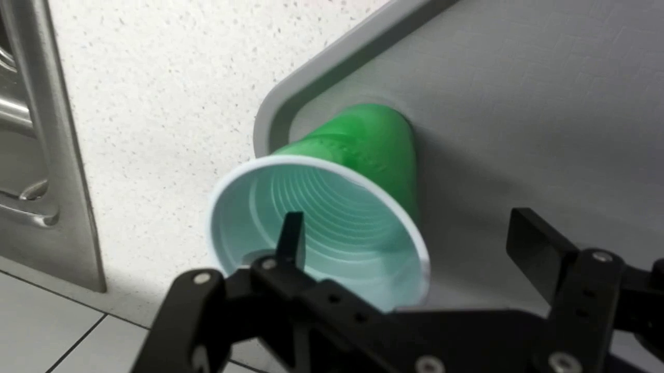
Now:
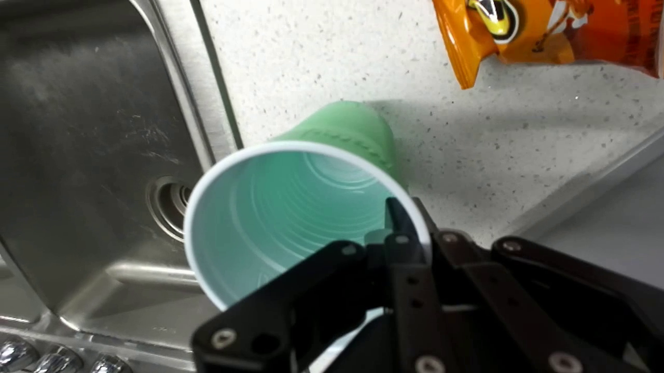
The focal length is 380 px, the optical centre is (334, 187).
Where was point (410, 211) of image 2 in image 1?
moved
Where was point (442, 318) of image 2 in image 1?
on the gripper
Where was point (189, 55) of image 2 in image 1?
out of view
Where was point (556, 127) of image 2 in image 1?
out of view
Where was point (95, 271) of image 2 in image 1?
out of view
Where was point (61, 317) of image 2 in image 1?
out of view
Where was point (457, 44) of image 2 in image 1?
out of view
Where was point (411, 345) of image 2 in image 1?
on the gripper
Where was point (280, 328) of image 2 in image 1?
on the gripper
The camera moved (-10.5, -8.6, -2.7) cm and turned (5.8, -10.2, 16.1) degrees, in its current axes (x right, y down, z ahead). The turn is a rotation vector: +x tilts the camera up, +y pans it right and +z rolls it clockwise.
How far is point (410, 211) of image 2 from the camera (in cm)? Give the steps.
In image 1: it moved, so can't triangulate
Estimated depth: about 12.9 cm
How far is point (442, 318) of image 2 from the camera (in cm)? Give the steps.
In image 1: it moves with the camera, so can't triangulate
Estimated depth: about 8.6 cm
